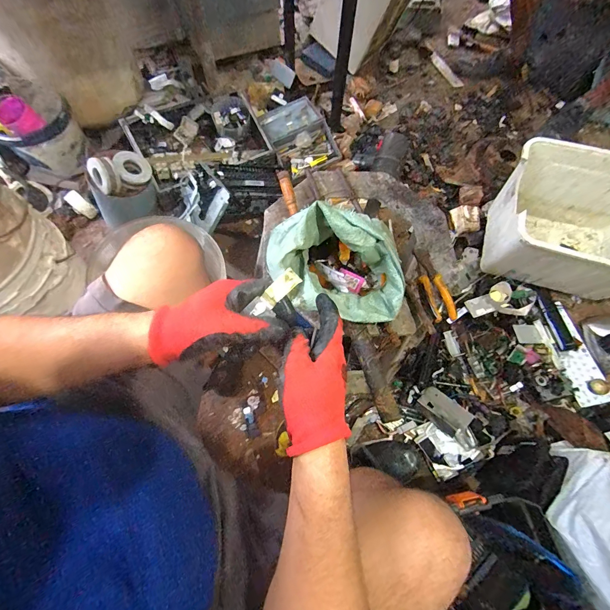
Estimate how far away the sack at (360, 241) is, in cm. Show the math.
Edges: (265, 261), (400, 261)
Actual span across the view ~ 22.4 cm
Apparent span = 400 - 265 = 135 px
Focal length ~ 320 px
Distance from the camera = focal length * actual span / apparent span = 320 * 22.4 / 135 = 53.1 cm
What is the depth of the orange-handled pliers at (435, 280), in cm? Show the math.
Edges: (417, 248), (451, 322)
Actual span across the view ~ 15.7 cm
Apparent span = sqrt((451 - 417)**2 + (322 - 248)**2) = 81 px
Distance from the camera = focal length * actual span / apparent span = 320 * 15.7 / 81 = 62.0 cm
